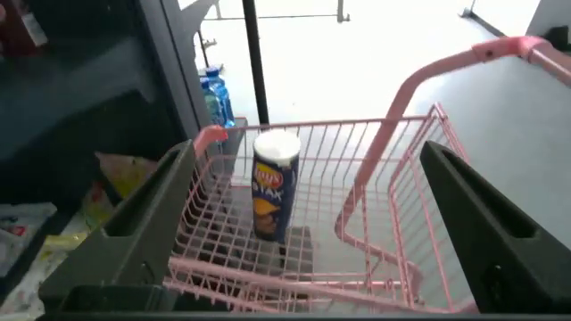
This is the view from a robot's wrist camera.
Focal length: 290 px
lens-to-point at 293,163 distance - 46.7 centimeters
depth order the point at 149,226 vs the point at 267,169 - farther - the point at 267,169
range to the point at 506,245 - 7.1 centimeters
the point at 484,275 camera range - 8.0 centimeters
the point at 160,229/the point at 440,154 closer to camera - the point at 160,229
